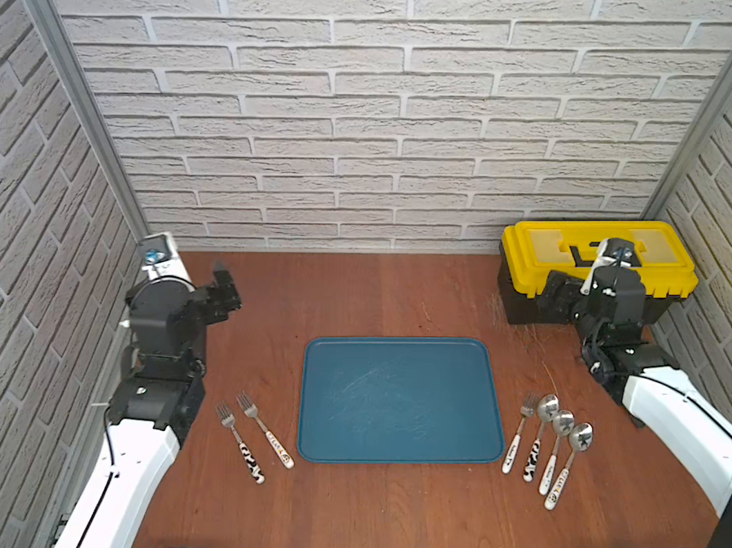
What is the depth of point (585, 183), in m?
1.113
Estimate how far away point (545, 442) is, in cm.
92.5
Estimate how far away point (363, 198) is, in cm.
114.7
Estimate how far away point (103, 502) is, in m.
0.451
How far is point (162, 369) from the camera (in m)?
0.565
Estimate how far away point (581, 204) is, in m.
1.163
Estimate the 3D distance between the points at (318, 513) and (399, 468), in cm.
16.0
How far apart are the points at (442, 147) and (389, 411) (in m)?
0.553
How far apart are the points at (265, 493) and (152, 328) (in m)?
0.468
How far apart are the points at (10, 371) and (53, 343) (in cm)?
11.4
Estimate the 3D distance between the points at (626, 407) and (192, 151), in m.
0.930
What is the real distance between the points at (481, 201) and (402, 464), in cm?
61.7
